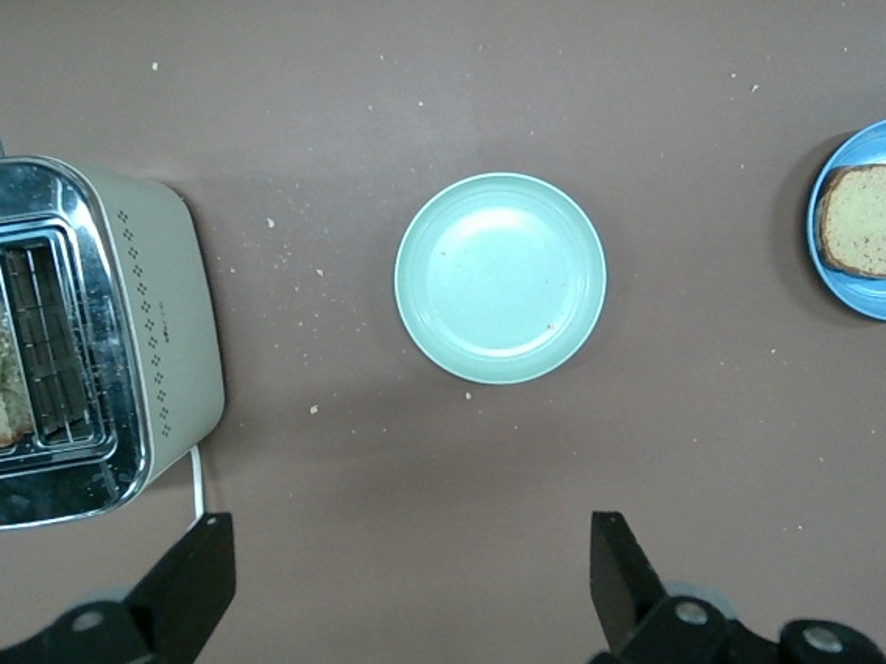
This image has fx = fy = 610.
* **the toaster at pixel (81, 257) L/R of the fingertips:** Left
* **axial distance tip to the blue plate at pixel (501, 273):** 42.7 centimeters
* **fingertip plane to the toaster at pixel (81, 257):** 23.5 centimeters
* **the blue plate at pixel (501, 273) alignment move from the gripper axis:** Right by 5.6 centimeters and up by 4.8 centimeters
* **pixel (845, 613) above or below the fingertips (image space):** Below
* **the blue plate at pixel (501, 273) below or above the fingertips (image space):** Above
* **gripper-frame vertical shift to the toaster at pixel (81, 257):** Up by 6.7 centimeters
